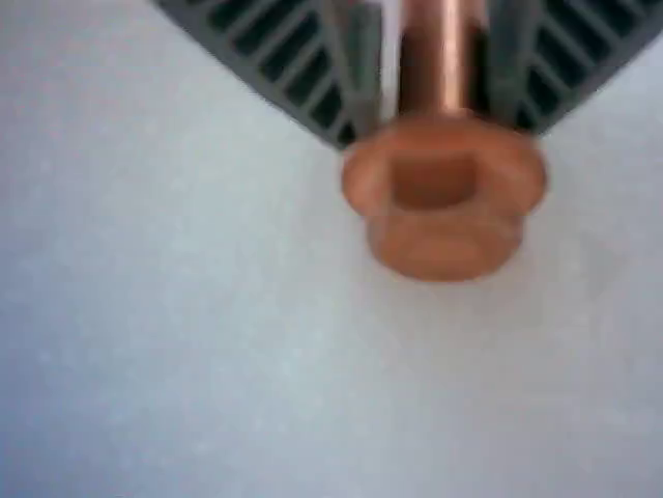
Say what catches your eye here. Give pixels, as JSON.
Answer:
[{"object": "bolt", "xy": [444, 198]}]

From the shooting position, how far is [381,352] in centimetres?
14.9

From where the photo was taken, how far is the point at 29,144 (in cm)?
12.3

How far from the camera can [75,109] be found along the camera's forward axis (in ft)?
0.388

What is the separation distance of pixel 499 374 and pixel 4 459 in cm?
17.9

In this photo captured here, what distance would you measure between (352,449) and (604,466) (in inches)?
3.55

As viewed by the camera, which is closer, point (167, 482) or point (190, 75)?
point (190, 75)

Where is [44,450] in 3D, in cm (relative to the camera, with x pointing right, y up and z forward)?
(-10.3, -7.3, 16.8)

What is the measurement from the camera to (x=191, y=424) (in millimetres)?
162

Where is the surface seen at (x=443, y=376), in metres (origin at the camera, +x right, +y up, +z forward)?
(0.037, -0.041, 0.152)

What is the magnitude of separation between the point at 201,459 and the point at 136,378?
40 mm

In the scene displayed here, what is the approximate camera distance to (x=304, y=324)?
0.145 m

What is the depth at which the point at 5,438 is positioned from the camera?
0.545 feet

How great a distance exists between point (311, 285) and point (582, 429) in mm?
107

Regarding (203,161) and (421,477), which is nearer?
(203,161)

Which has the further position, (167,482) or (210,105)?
(167,482)

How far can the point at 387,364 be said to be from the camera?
5.93 inches

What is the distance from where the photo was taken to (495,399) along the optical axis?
0.156 metres
